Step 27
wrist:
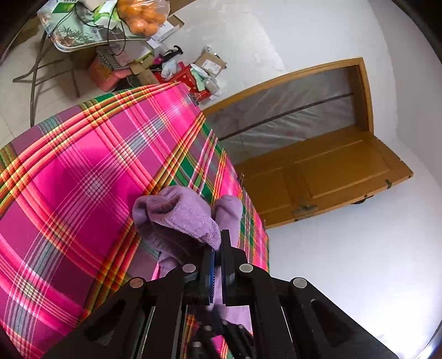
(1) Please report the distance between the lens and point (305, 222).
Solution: Somewhere near 1285 mm.
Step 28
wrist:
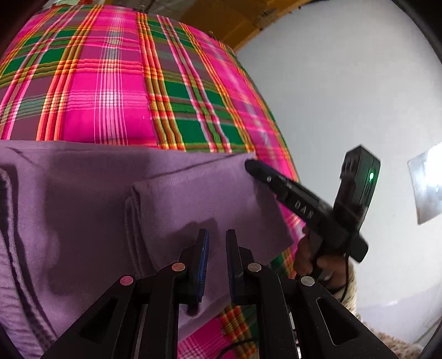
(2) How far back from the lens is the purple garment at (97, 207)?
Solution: I'd estimate 98 mm.
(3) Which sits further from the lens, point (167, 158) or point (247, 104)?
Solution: Point (247, 104), it's more distant.
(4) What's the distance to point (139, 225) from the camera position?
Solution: Looks like 112 mm.
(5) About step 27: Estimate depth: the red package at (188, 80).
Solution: Somewhere near 982 mm.
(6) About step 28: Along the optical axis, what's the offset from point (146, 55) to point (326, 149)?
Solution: It's 607 mm deeper.
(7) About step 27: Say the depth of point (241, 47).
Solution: Around 973 mm.
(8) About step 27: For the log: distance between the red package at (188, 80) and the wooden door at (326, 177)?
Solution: roughly 1279 mm
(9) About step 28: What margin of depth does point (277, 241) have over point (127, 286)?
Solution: Close to 148 mm.
